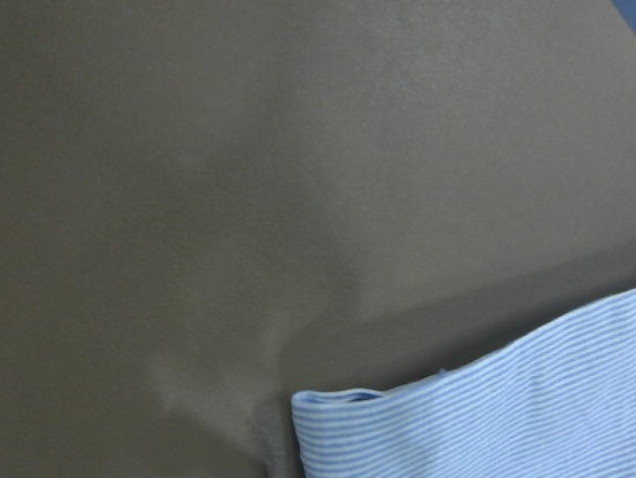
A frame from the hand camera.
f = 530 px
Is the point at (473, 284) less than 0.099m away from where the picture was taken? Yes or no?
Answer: No.
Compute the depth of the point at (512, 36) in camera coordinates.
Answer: 0.18m.
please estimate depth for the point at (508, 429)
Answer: 0.19m.
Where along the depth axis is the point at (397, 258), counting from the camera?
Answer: 0.18m.
